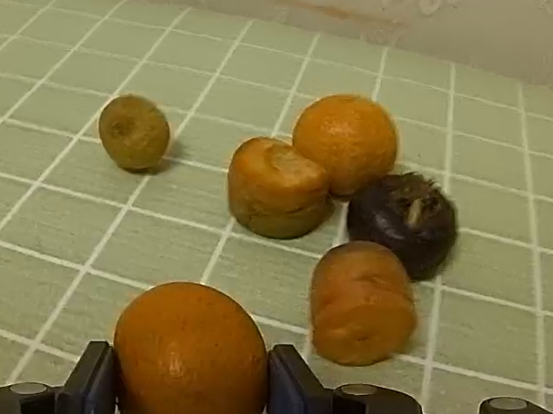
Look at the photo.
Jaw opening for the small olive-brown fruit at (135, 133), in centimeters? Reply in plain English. For the small olive-brown fruit at (135, 133), the width is 2.8 centimeters.
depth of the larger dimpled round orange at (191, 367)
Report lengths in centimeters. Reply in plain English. The larger dimpled round orange at (191, 367) sits 12.9 centimeters from the camera.
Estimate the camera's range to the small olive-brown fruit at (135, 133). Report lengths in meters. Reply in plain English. The small olive-brown fruit at (135, 133) has a depth from the camera of 0.251 meters.
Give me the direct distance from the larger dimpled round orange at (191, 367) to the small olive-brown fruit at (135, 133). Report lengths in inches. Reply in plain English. Straight-line distance, the larger dimpled round orange at (191, 367) to the small olive-brown fruit at (135, 133): 5.4 inches.
